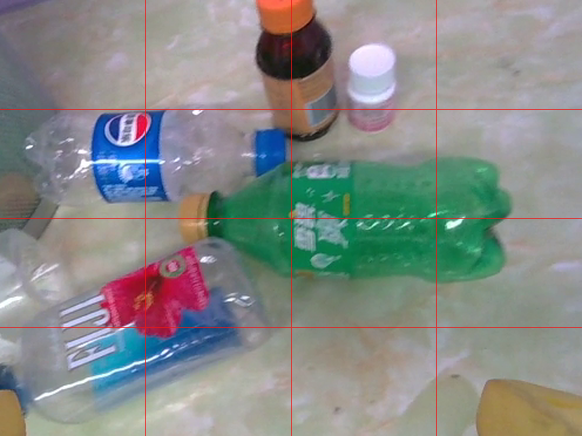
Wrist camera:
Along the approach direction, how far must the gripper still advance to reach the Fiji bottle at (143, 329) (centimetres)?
10.6 centimetres.
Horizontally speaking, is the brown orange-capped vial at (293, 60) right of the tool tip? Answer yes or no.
Yes.
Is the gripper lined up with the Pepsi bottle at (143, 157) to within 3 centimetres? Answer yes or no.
No.
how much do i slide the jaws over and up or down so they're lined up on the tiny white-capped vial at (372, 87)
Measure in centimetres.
Right by 7.3 centimetres, then up by 3.7 centimetres.
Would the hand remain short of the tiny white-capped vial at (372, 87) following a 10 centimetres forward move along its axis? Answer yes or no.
Yes.
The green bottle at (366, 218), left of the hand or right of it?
Right.
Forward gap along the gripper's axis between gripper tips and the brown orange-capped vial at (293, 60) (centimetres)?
19.2 centimetres.
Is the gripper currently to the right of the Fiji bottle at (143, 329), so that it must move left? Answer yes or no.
Yes.
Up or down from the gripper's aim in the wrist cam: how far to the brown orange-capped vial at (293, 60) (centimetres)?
Up by 5.3 centimetres.
